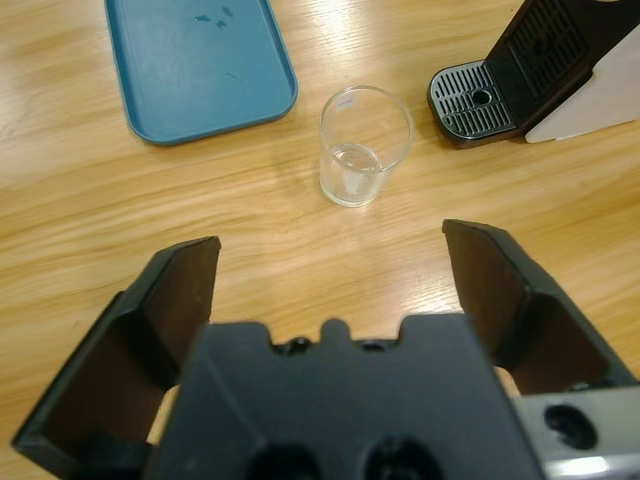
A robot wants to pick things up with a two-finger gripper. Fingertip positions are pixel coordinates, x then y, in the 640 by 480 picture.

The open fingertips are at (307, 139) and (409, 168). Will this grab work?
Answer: Yes

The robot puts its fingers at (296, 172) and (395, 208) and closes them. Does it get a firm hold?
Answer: No

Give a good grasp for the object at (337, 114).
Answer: [[311, 125], [411, 160]]

